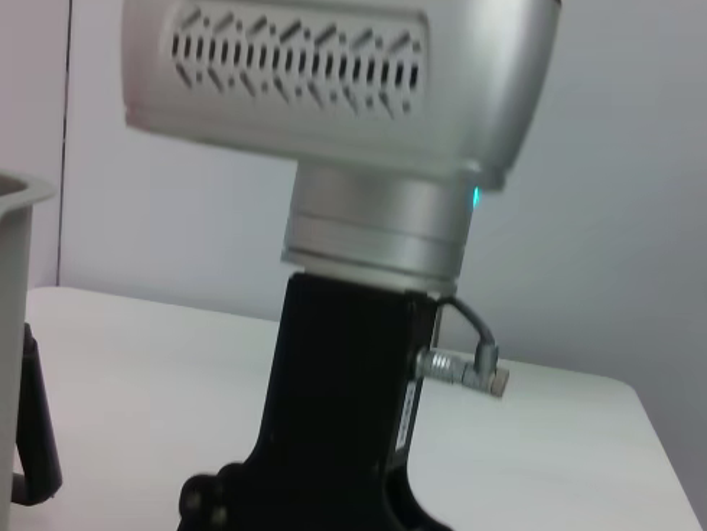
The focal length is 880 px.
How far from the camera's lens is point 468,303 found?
855mm

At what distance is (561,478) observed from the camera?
1.930ft

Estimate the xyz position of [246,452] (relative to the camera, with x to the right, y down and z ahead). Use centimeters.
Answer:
(-6.9, 12.0, 56.3)

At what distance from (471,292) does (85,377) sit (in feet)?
1.23

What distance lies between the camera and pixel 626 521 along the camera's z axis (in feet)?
1.77

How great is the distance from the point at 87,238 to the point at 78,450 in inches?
15.54

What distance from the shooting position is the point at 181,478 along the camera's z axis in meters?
0.52

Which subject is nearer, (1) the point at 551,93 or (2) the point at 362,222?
(2) the point at 362,222

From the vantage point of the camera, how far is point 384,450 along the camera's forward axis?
221 mm

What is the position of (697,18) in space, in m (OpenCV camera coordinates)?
(0.303, -0.218, 0.781)

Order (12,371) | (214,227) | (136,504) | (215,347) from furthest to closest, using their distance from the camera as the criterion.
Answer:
(214,227) > (215,347) > (136,504) > (12,371)

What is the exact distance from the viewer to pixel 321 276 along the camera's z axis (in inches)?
8.74

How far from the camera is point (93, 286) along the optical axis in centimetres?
90.3

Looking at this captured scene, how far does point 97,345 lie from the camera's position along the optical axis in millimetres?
728

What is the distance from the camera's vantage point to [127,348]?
28.69 inches

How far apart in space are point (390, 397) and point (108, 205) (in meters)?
0.72

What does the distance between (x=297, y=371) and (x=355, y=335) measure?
1.9 cm

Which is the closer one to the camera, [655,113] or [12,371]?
[12,371]

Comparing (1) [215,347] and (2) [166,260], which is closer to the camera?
(1) [215,347]

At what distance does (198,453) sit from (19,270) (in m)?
0.26

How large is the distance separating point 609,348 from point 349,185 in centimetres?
68.5

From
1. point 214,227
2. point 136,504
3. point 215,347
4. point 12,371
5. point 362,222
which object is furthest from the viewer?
point 214,227

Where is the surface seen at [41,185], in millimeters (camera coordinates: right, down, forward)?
(-116, -30, 332)
